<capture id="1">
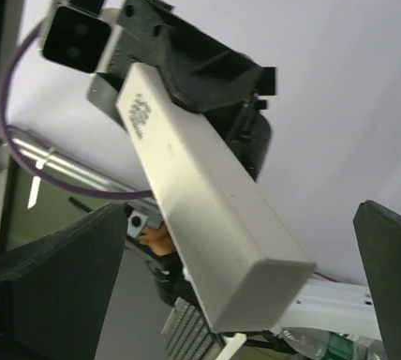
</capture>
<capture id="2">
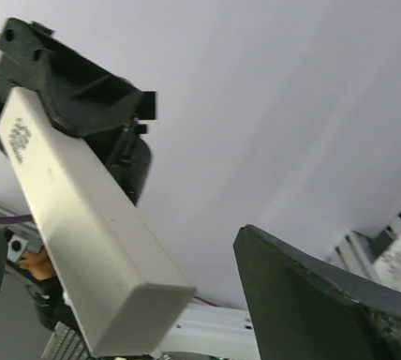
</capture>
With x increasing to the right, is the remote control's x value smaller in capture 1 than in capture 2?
no
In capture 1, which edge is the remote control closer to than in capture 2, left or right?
right
